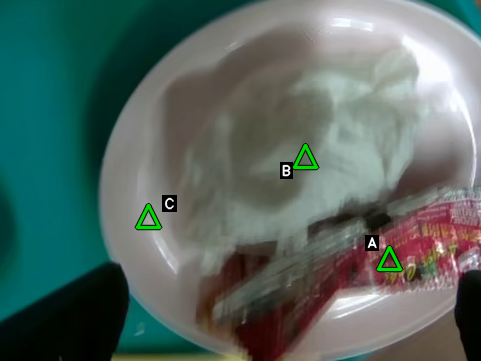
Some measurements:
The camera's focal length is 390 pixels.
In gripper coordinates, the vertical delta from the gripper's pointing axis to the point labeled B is 0.4in up.
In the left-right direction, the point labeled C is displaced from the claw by 2.5in to the left.
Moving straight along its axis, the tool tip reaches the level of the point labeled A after 2.6in.
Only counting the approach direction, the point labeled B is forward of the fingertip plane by 1.8in.
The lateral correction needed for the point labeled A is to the right.
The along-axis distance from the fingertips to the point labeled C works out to 2.7in.
